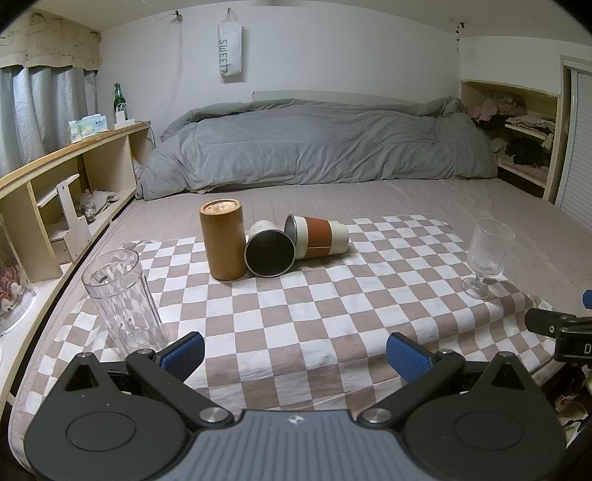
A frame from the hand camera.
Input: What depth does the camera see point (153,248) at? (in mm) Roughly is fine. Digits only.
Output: 549
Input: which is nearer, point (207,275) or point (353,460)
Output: point (353,460)
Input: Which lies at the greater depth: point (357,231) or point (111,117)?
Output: point (111,117)
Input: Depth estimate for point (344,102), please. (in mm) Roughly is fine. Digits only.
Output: 1335
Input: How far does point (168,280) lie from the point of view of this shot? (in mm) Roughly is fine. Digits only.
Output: 456
